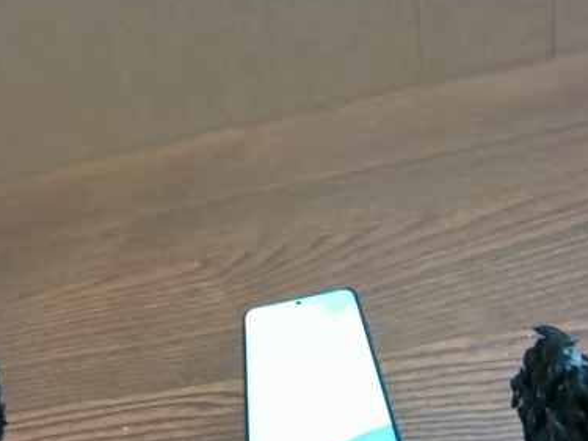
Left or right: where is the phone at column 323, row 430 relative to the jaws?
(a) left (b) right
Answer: (b)
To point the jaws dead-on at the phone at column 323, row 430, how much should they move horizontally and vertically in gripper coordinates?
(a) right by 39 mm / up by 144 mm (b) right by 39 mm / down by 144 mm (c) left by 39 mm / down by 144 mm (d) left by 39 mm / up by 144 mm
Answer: (b)
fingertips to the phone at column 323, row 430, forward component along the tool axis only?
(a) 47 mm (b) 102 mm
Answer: (b)
